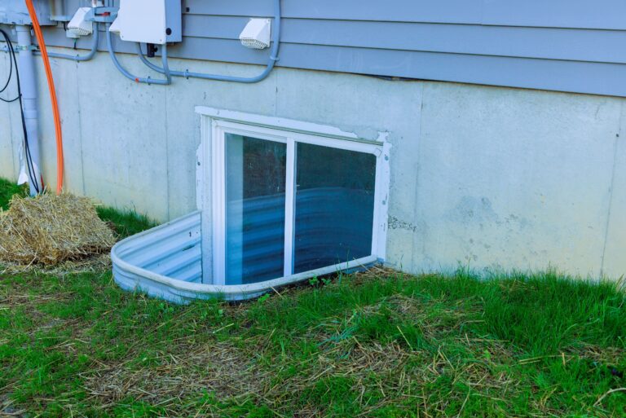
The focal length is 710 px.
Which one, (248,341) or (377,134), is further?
(377,134)

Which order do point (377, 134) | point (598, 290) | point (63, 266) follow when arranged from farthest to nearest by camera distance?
point (63, 266), point (377, 134), point (598, 290)

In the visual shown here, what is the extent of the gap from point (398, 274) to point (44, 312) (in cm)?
230

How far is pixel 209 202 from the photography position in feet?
19.0

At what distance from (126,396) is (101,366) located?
1.28 ft

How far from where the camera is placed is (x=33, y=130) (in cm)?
700

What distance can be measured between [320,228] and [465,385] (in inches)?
93.1

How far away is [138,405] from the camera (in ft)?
10.9

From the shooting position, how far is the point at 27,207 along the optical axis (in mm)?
5633

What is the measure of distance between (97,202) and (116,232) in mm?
720

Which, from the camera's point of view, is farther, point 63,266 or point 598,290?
point 63,266

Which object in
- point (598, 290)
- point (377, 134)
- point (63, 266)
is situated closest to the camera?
point (598, 290)

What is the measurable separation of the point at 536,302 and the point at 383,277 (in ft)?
3.59

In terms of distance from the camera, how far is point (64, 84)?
22.1 feet

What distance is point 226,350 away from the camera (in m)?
3.78

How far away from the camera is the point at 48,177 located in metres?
7.23

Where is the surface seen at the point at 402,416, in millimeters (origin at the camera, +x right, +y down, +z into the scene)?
(382, 889, 3021)

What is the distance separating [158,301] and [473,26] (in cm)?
255

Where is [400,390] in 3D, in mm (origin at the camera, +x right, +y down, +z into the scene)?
(394, 816, 3172)

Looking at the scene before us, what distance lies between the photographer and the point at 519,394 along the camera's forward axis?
3.04 m

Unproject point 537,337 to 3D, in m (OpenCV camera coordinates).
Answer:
(1.06, 0.61, 3.34)

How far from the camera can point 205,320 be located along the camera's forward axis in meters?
4.14
